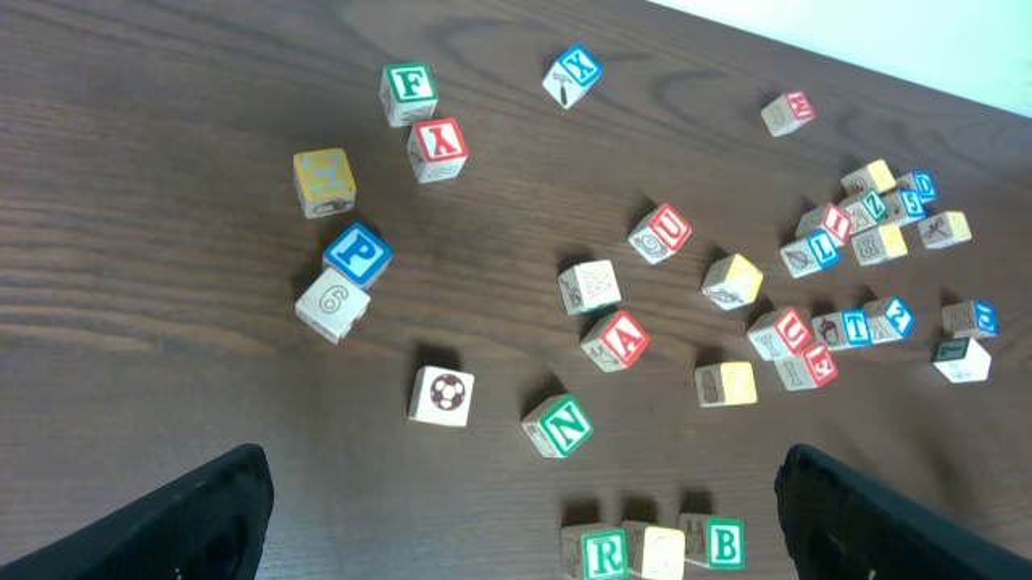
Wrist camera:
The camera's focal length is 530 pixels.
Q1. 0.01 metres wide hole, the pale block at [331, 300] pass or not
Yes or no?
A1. no

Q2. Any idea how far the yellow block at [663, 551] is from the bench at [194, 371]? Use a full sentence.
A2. The actual distance between the yellow block at [663, 551] and the bench is close to 0.300 metres.

